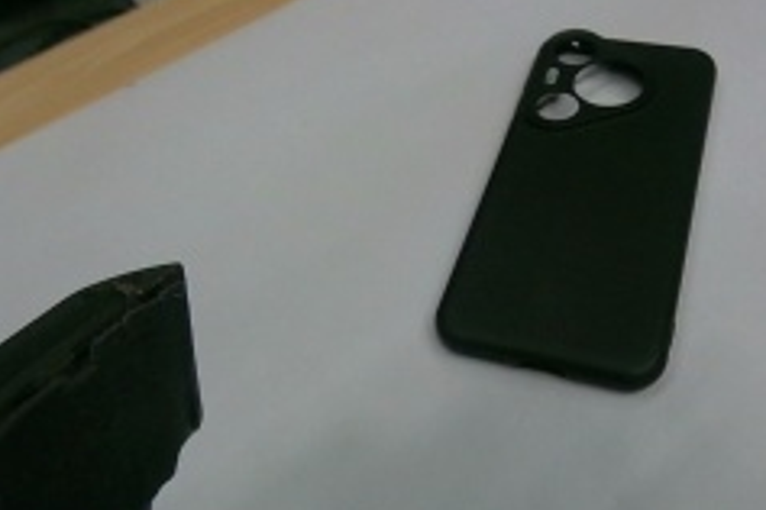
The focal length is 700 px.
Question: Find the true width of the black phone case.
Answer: ~7.6 centimeters

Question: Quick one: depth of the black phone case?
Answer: ~26.0 centimeters

